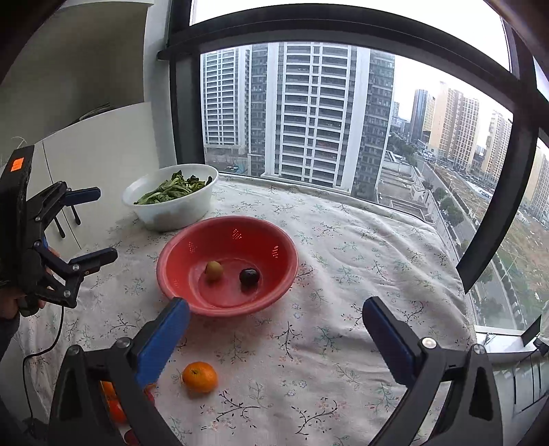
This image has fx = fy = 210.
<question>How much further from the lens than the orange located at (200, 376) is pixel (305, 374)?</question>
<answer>0.035 metres</answer>
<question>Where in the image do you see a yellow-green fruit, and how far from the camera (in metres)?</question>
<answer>(214, 270), 0.297 metres</answer>
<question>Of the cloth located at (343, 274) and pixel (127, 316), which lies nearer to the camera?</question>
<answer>Pixel (127, 316)</answer>
